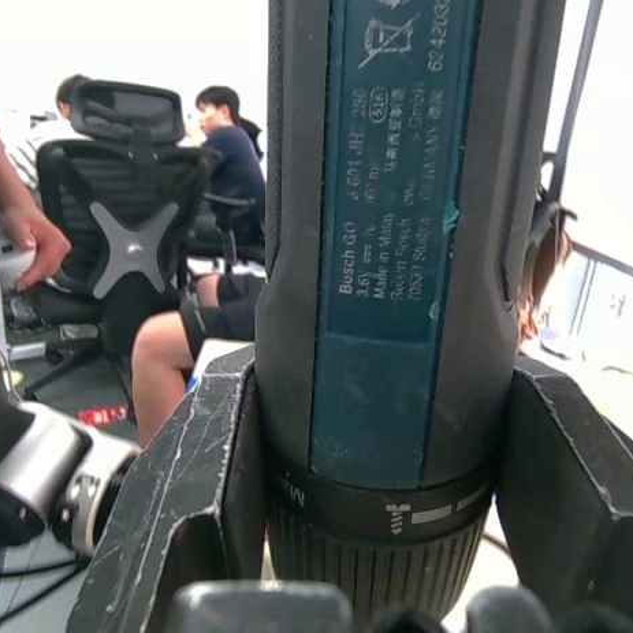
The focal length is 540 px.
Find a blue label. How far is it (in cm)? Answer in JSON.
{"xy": [405, 30], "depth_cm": 5.7}
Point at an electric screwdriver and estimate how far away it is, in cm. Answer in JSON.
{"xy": [410, 82], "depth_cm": 5.8}
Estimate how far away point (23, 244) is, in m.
0.693
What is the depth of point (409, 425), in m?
0.069
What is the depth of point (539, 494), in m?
0.071
